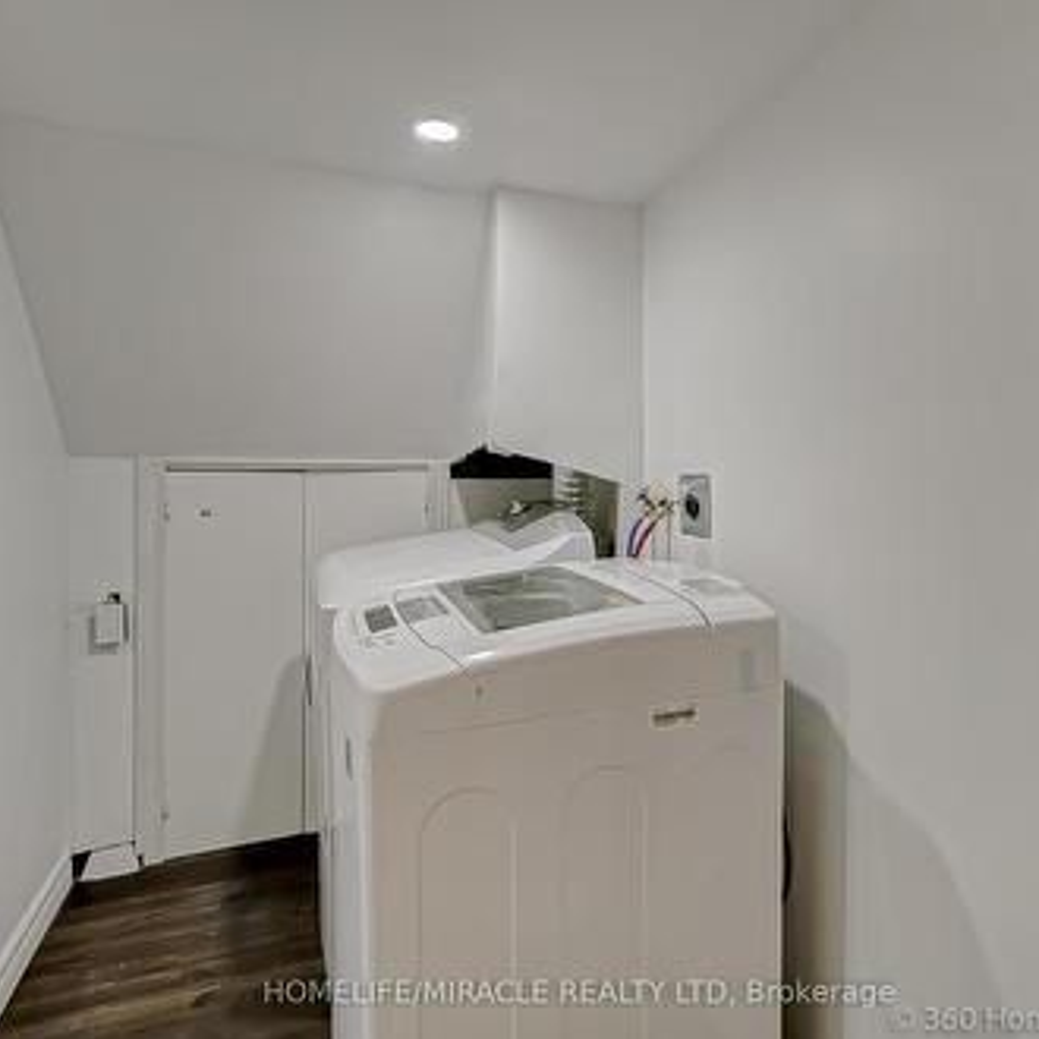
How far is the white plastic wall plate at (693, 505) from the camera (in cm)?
201.2
